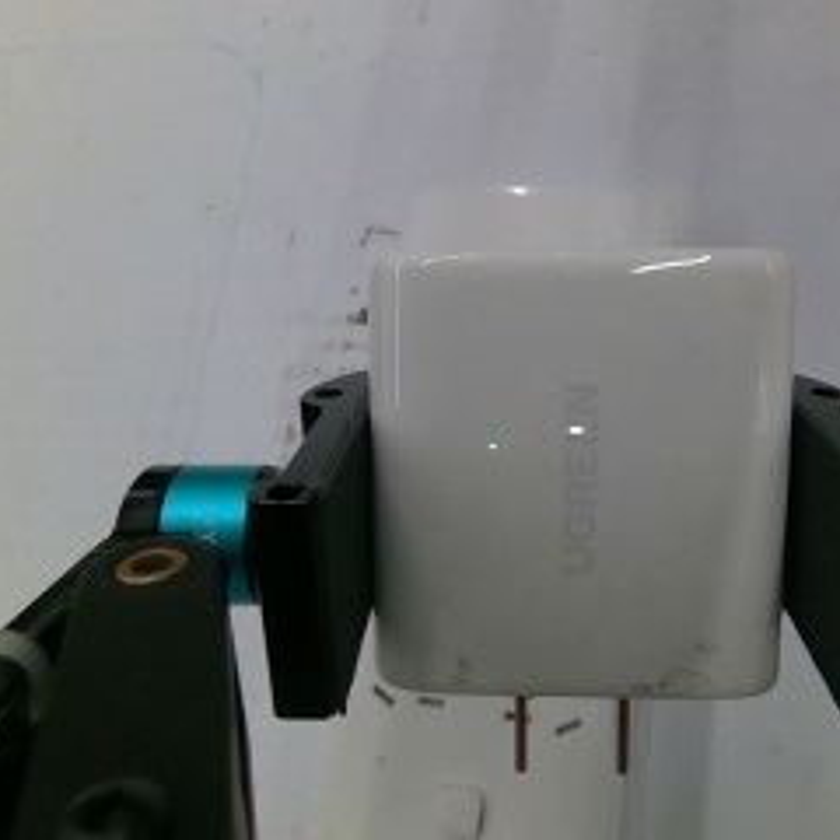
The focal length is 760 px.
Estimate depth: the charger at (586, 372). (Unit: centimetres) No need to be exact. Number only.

9

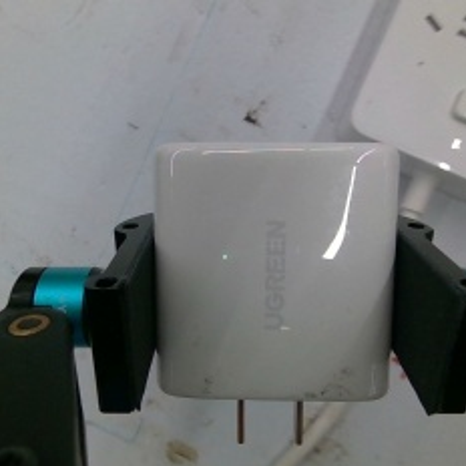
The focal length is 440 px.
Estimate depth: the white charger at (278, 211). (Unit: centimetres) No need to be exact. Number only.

9

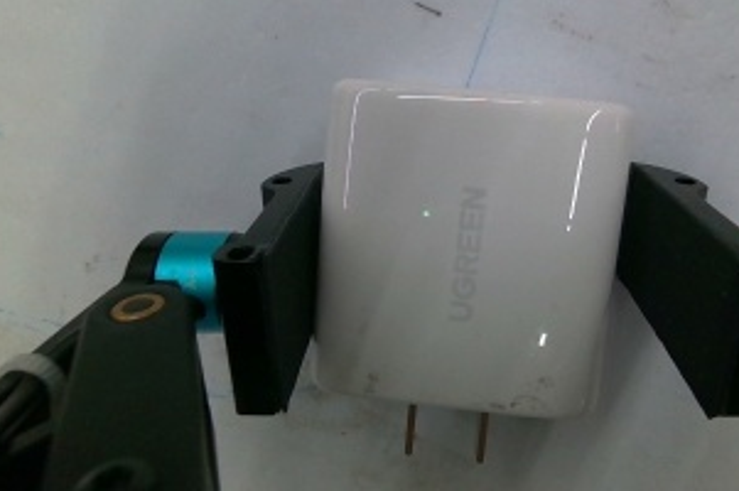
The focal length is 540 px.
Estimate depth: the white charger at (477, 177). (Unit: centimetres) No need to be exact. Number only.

8

